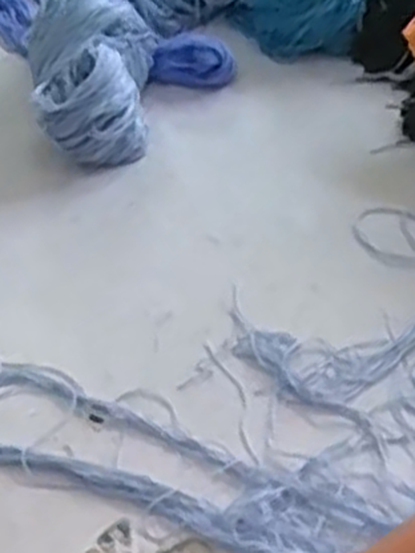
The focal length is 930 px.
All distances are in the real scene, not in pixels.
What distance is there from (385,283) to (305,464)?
14.0 centimetres

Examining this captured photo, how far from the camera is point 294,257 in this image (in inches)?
23.05

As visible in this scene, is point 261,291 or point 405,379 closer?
point 405,379

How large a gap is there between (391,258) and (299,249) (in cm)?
5.8

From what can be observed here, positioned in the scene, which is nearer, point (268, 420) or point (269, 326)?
point (268, 420)

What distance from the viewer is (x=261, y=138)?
680 millimetres

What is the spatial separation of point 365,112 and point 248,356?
25.4 cm

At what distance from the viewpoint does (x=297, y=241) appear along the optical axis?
595 mm

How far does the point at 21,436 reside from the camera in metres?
0.498

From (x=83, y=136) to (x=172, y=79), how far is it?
11.5cm

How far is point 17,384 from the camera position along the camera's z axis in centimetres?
52.6

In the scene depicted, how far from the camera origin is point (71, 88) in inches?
25.44

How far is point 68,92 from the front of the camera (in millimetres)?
644

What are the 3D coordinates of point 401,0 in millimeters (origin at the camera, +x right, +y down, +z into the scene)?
(150, -214, 718)

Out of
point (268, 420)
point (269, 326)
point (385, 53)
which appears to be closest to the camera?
point (268, 420)

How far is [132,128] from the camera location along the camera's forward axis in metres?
0.658

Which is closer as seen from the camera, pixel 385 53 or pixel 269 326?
pixel 269 326

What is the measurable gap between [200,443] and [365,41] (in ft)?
1.274

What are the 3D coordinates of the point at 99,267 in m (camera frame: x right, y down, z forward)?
(-0.070, -0.006, 0.595)

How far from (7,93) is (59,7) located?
89mm

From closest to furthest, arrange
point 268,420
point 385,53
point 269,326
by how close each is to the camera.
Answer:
point 268,420 < point 269,326 < point 385,53

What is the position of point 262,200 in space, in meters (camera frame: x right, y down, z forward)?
(0.037, -0.052, 0.628)

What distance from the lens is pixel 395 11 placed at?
2.364ft
